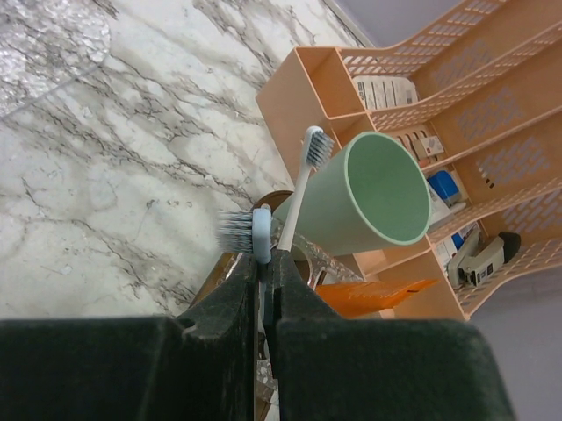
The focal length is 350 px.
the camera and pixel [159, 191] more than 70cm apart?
No.
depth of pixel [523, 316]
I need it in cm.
46cm.
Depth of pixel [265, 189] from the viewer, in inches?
15in.
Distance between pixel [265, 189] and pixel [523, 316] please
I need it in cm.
39cm.
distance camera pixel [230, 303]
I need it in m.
0.09m.
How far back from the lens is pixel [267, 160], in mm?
394mm.
